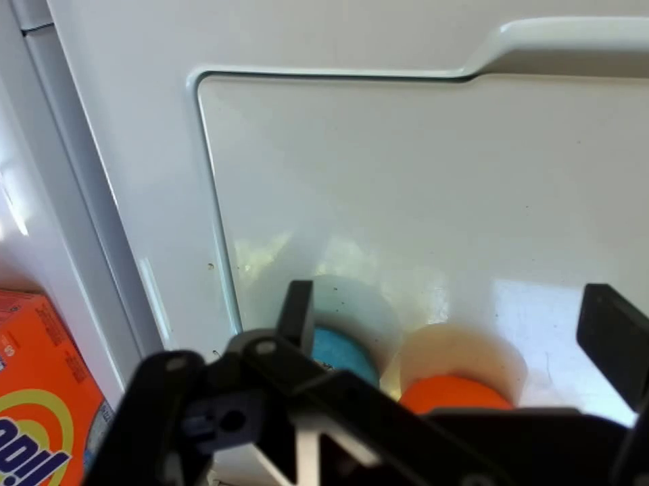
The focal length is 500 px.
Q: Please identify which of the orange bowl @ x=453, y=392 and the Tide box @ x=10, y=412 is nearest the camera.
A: The orange bowl.
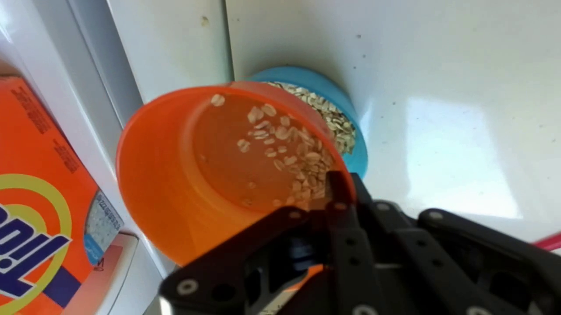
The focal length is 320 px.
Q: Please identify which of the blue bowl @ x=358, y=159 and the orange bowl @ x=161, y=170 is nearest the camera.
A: The orange bowl.
